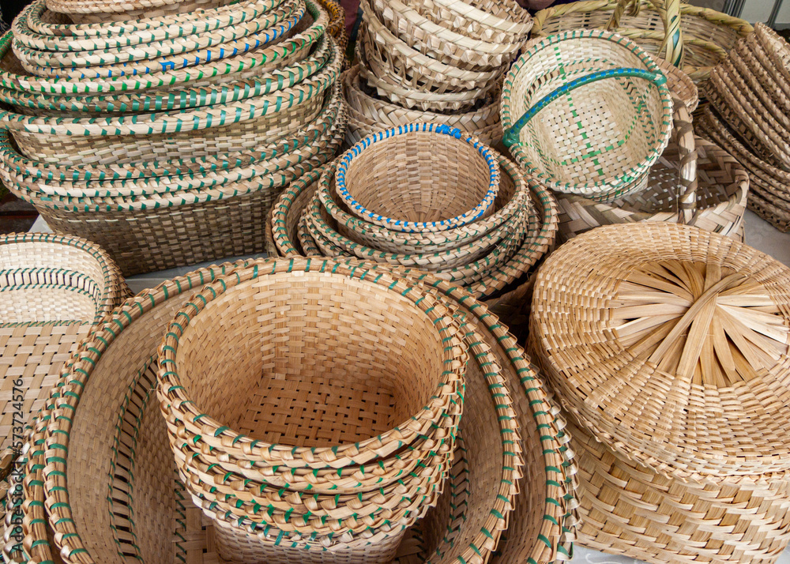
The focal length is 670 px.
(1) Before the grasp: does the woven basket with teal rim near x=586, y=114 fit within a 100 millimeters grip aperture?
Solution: no
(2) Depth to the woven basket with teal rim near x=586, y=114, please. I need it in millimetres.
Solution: 963 millimeters, roughly.
